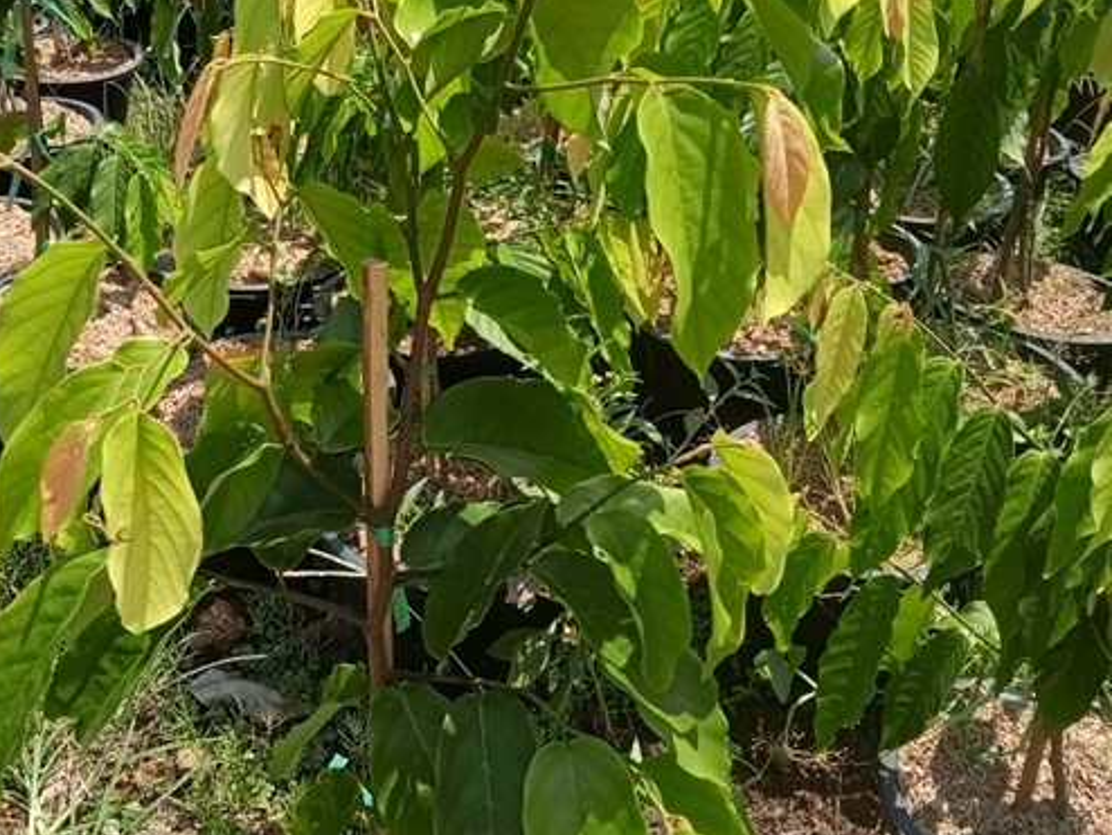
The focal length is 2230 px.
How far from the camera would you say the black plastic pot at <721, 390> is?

Approx. 3.44 meters

